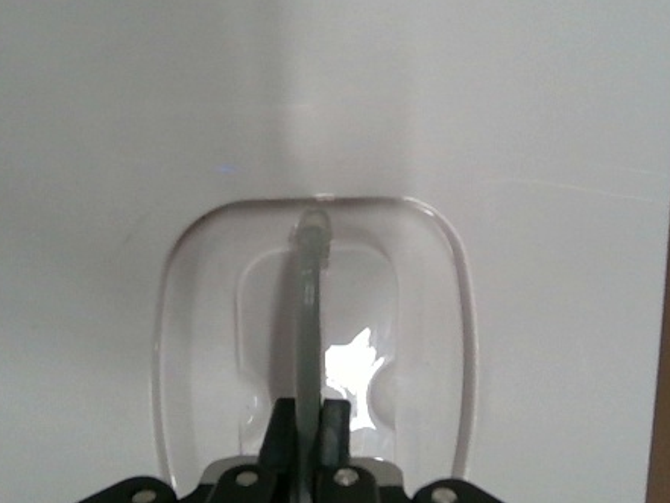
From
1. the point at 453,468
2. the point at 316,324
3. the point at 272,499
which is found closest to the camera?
the point at 272,499

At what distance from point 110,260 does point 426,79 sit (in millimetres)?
108

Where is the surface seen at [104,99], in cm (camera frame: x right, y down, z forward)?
(-6.5, -4.3, 16.6)

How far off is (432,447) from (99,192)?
131mm

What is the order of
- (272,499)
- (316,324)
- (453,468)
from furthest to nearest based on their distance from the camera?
(453,468)
(316,324)
(272,499)

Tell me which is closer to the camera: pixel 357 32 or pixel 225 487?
pixel 225 487

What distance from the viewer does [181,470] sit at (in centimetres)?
18.5

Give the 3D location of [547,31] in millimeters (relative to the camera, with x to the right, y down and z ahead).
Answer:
(65, -67, 175)

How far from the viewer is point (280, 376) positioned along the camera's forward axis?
7.15 inches

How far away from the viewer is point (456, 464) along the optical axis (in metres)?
0.198

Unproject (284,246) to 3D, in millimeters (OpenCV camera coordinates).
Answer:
(-15, -1, 175)

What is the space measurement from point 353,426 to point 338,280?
0.158ft

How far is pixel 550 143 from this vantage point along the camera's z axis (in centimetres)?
18.3

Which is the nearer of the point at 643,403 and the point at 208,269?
the point at 208,269

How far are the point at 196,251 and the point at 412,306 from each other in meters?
0.068

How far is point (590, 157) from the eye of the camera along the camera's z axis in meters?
0.185

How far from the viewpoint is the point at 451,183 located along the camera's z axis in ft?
0.598

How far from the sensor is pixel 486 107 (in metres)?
0.178

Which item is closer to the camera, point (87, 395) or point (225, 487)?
point (225, 487)

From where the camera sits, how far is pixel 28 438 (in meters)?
0.184

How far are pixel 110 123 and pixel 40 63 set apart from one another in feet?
0.080

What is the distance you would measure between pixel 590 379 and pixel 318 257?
10.7cm

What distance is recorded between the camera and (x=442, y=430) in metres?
0.195
